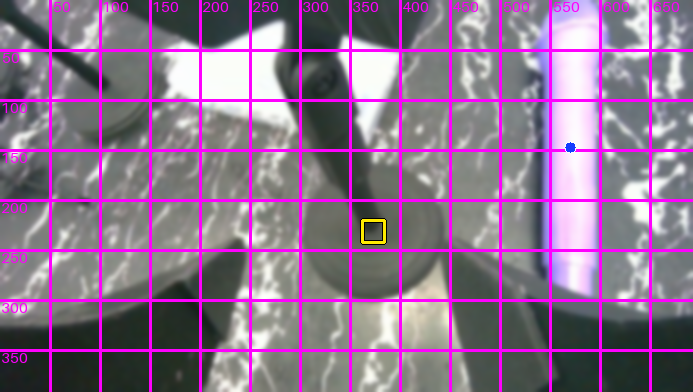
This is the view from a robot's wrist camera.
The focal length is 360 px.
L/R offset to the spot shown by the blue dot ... Right 16.0 centimeters.
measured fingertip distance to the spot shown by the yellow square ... 11.8 centimeters.
